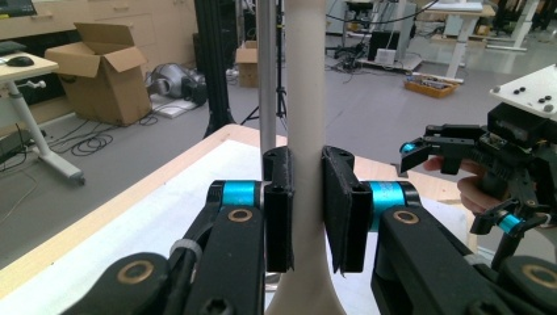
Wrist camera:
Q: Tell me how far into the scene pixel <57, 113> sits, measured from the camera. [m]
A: 2.22 m
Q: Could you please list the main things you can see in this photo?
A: A black gripper with blue bands, a pale upright object, a table, cardboard boxes, cables and a hand holding a black device.
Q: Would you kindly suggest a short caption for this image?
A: Robot gripper at work in a lab
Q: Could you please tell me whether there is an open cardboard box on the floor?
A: Yes, there is.
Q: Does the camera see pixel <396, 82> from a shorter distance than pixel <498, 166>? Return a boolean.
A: False
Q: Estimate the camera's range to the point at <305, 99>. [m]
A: 0.09 m
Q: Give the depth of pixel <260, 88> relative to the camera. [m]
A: 0.29 m
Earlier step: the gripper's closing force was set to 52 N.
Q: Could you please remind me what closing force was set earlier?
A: 52 N
